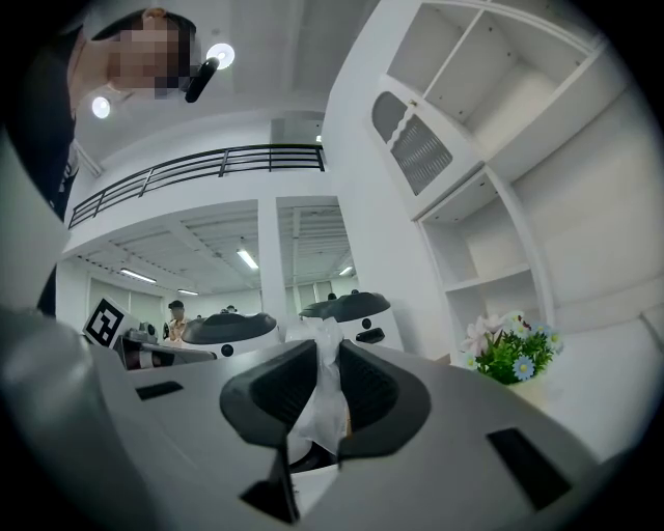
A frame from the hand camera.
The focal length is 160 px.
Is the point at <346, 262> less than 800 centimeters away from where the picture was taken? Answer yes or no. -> Yes
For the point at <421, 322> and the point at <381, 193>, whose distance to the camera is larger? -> point at <381, 193>
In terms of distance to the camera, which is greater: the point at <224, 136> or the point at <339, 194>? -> point at <224, 136>
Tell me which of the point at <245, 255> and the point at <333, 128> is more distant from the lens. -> point at <245, 255>
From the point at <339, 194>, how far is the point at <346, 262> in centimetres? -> 343
